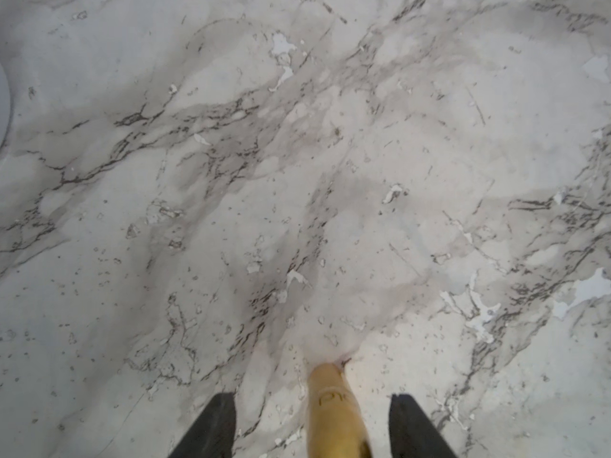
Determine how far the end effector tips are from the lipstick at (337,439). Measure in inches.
0.5 inches.
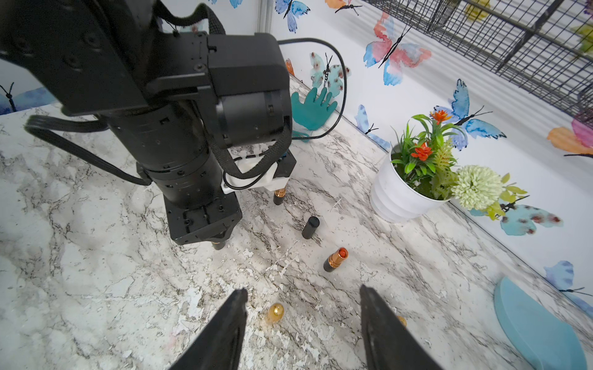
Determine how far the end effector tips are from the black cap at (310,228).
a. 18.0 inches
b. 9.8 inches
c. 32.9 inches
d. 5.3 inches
b
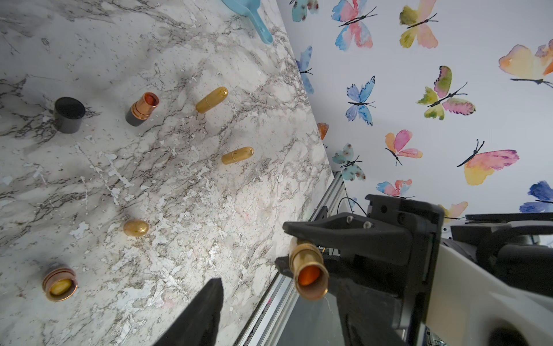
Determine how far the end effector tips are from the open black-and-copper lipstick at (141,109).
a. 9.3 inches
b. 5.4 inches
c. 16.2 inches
a
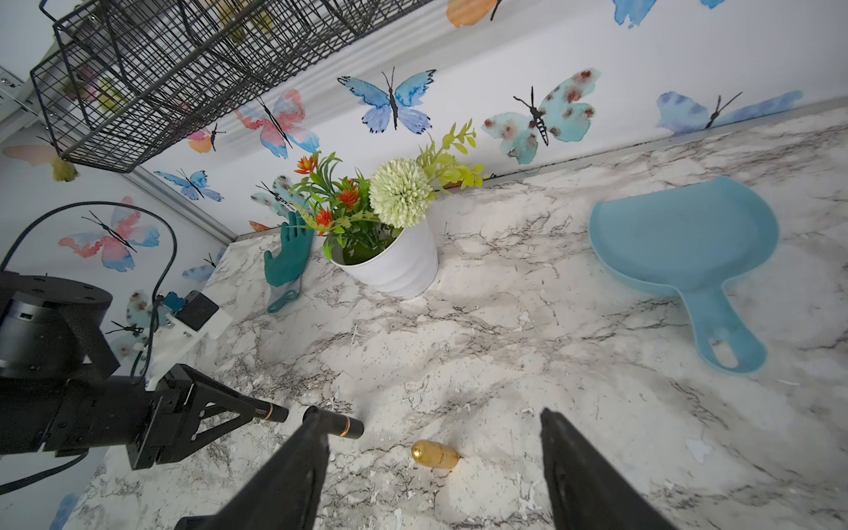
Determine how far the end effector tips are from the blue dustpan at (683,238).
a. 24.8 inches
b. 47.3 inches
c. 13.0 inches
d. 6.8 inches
c
